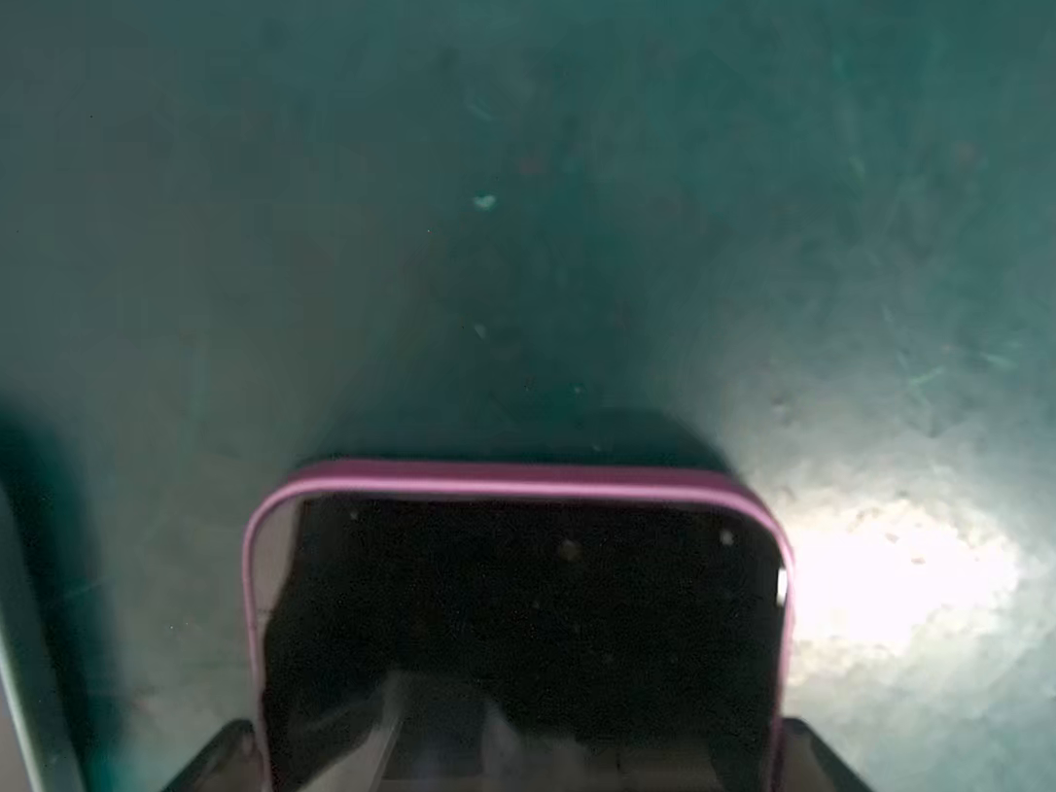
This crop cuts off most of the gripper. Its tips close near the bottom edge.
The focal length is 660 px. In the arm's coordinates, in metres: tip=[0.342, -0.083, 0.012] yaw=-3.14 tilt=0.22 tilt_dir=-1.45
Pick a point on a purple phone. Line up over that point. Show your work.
Purple phone: pixel (517, 635)
Where the gripper would land: (502, 768)
Error right in the image ≈ 0.002 m
Error up in the image ≈ 0.020 m
Image right, in the arm's axes = (cos(yaw), sin(yaw)) = (cos(-3.14), sin(-3.14)) = (-1.000, -0.002)
Image up, in the arm's axes = (-sin(yaw), cos(yaw)) = (0.002, -1.000)
Move = error right × image right + error up × image up = 0.002 × (-1.000, -0.002) + 0.020 × (0.002, -1.000) = (-0.002, -0.020) m
New position = tip + move = (0.342, -0.083) + (-0.002, -0.020) = (0.340, -0.103) m
Distance to move = √((-0.002)² + (-0.020)²) = 0.02010 m
Lined up before the move (within 0.02 m)? 0.02010 ≥ 0.02, so no
